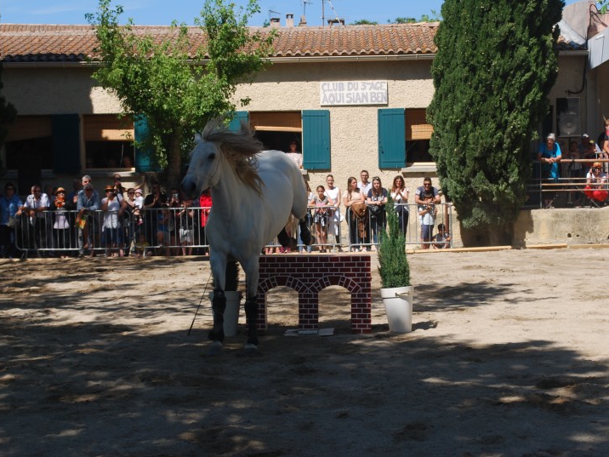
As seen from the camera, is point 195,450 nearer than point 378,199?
Yes

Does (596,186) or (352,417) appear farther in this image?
(596,186)

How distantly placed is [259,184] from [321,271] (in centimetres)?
123

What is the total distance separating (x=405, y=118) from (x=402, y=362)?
50.7 feet

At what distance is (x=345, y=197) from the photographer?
67.2 feet

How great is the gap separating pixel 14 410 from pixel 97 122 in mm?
17532

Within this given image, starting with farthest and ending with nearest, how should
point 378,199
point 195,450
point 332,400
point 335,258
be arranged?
point 378,199 → point 335,258 → point 332,400 → point 195,450

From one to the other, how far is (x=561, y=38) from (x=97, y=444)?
66.9 ft

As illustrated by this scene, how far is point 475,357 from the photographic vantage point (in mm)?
9102

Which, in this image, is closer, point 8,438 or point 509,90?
point 8,438

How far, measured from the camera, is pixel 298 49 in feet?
77.9

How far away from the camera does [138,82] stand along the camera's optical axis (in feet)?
67.6

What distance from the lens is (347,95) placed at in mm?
23824

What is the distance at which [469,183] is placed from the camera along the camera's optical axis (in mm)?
21031

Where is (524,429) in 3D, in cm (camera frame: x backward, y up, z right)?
(-654, -136, 148)

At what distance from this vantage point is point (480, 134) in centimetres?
2087

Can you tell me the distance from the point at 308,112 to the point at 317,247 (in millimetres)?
4822

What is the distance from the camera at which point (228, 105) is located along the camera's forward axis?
21.3 meters

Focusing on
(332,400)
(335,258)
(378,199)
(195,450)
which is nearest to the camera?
(195,450)

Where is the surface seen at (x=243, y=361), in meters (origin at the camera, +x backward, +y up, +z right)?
(-9.30, -1.27, -0.58)

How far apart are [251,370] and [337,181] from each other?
50.5 feet

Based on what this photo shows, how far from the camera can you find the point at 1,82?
71.6 ft

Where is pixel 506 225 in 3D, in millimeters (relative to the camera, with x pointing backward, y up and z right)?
(-21278, 75, 4440)
